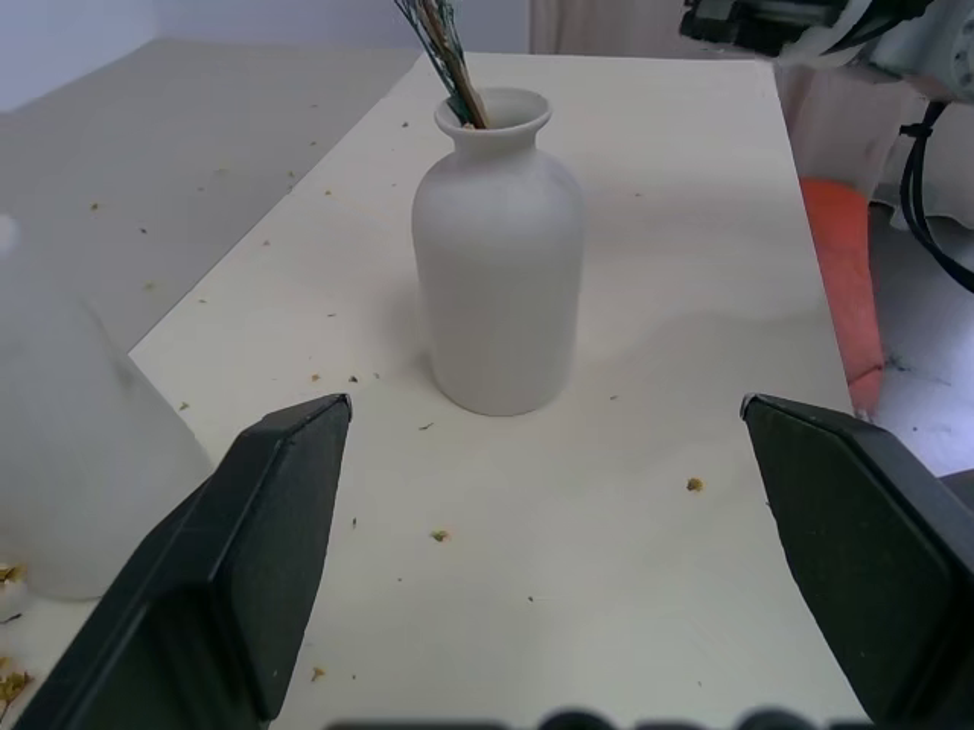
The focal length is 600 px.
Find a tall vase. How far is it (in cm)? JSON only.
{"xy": [498, 209], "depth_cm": 22.4}
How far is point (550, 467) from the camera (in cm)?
27.1
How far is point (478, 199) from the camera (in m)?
0.224
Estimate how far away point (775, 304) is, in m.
0.343
